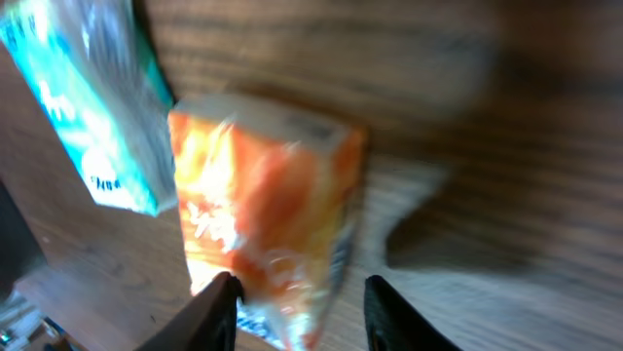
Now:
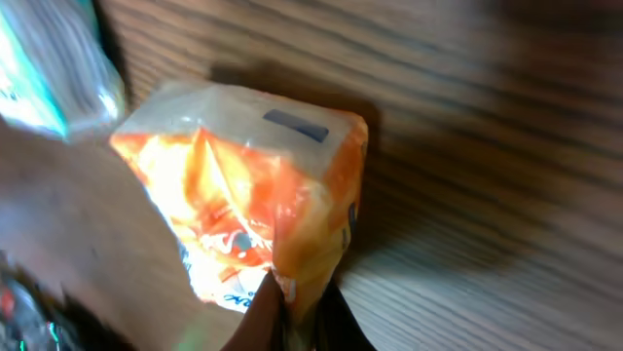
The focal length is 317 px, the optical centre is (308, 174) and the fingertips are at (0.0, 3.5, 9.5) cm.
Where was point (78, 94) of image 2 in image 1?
[165, 180]
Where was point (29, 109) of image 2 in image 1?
[127, 196]
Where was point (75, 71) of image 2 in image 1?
[163, 161]
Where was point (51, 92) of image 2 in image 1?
[146, 182]
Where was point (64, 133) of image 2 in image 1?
[154, 213]
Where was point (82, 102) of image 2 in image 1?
[168, 187]
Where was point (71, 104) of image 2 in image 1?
[160, 190]
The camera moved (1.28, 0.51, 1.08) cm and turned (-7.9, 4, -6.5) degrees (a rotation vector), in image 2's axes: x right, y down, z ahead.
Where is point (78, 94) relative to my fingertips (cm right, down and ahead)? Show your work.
In image 1: (165, 180)
Lens distortion: small
Corrected for the turn = (165, 180) rotated by (7.9, -4, 6.5) degrees = (139, 117)
Shift in x = 139 − 78 = 61 px
Pixels from centre = 139 − 308 = -169 px
Depth = (focal length × move right − pixels from centre × move ahead) / shift = (317 × 1.28 − (-169) × 1.08) / 61 = (405.76 − (-182.52)) / 61 = 588.28 / 61 = 9.6 cm
Right of the camera = (x − centre x) × depth / focal length = (78 − 308) × 9.6 / 317 = -7.0 cm
Down from the camera = (y − centre y) × depth / focal length = (94 − 174) × 9.6 / 317 = -2.4 cm
Offset = (right, down, depth) − fingertips = (-7.0, -2.4, 9.6) − (0.0, 3.5, 9.5) = (-7.0, -5.9, 0.1) cm
Would closing now pinch that exact spot? no
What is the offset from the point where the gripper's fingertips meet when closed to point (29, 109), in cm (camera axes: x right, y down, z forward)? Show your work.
In image 1: (127, 196)
Lens distortion: small
Corrected for the turn = (127, 196) rotated by (7.9, -4, 6.5) degrees = (97, 129)
Shift in x = 97 − 29 = 68 px
Pixels from centre = 97 − 308 = -211 px
Depth = (focal length × move right − pixels from centre × move ahead) / shift = (317 × 1.28 − (-211) × 1.08) / 68 = (405.76 − (-227.88)) / 68 = 633.64 / 68 = 9.3 cm
Right of the camera = (x − centre x) × depth / focal length = (29 − 308) × 9.3 / 317 = -8.2 cm
Down from the camera = (y − centre y) × depth / focal length = (109 − 174) × 9.3 / 317 = -1.9 cm
Offset = (right, down, depth) − fingertips = (-8.2, -1.9, 9.3) − (0.0, 3.5, 9.5) = (-8.2, -5.4, -0.2) cm
Would closing now pinch that exact spot? no
